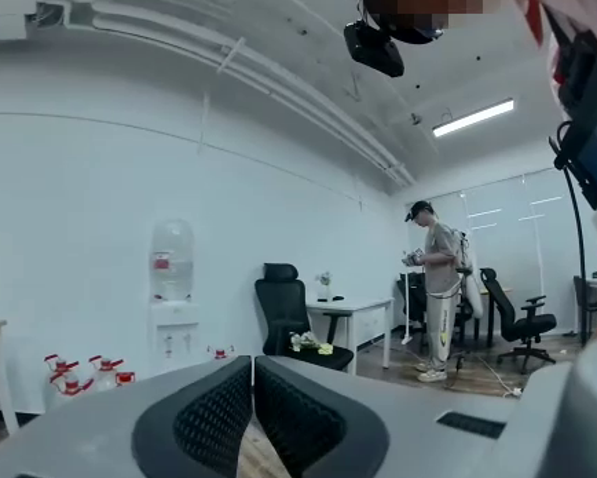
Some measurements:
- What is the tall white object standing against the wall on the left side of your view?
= A water dispenser
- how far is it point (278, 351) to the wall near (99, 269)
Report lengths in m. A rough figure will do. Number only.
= 1.2
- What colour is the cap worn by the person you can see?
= Black
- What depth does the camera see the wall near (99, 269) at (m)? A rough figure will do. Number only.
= 0.8
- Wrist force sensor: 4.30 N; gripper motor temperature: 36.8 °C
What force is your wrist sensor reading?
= 4.30 N
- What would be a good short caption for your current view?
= Person standing in a white office
